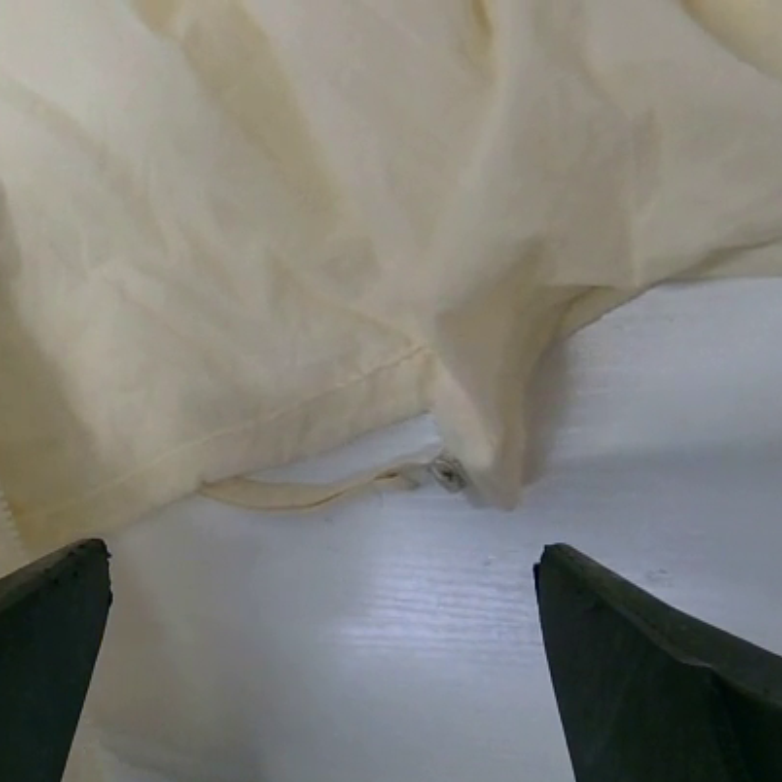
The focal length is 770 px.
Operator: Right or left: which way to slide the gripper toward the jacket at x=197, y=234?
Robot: Left
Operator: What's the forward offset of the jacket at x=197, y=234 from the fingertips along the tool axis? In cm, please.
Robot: Approx. 13 cm
